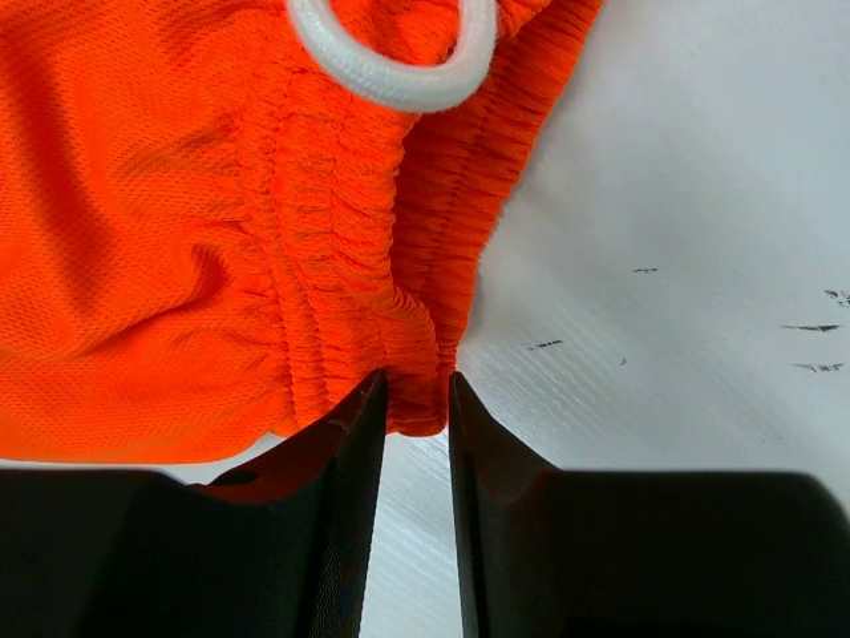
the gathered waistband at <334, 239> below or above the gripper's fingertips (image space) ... Above
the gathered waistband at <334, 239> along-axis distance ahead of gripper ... 19 millimeters
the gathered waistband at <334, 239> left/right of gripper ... Left
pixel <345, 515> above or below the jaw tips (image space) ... Below
